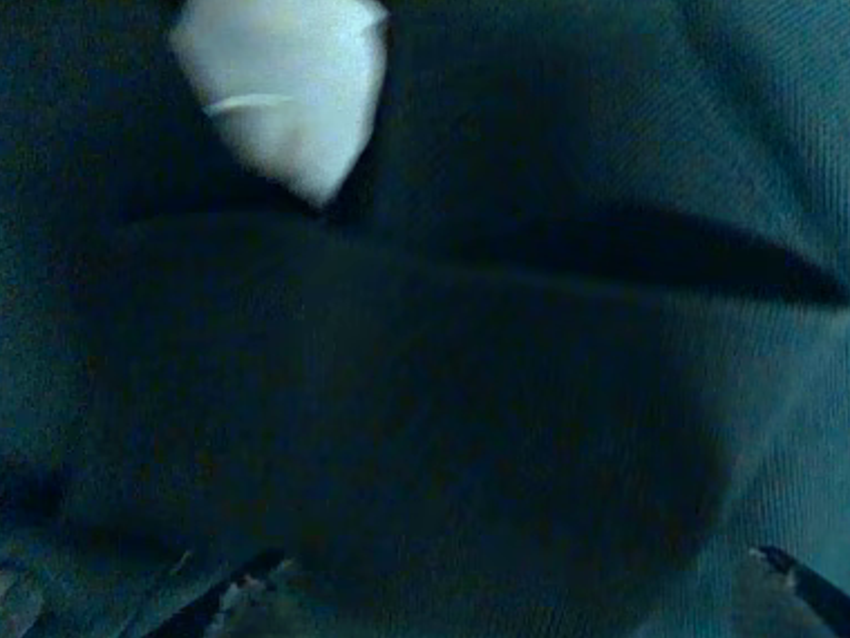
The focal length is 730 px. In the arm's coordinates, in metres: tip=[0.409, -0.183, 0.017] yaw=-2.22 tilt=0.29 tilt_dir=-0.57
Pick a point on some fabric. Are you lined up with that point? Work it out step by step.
Fabric: pixel (757, 276)
Spot straight below the gripper: (517, 535)
Gap right in the picture ≈ 0.035 m
Gap up in the picture ≈ 0.039 m
Picture right, in the arm's axes = (cos(yaw), sin(yaw)) = (cos(-2.22), sin(-2.22)) = (-0.605, -0.797)
Picture up, in the arm's axes = (-sin(yaw), cos(yaw)) = (0.797, -0.605)
Move = gap right × picture right + gap up × picture up = 0.035 × (-0.605, -0.797) + 0.039 × (0.797, -0.605) = (0.010, -0.051) m
Target = tip + move = (0.409, -0.183) + (0.010, -0.051) = (0.419, -0.234) m
Distance to move = √(0.010² + (-0.051)²) = 0.052 m
Lined up (within 0.02 m)? 0.052 ≥ 0.02, so no
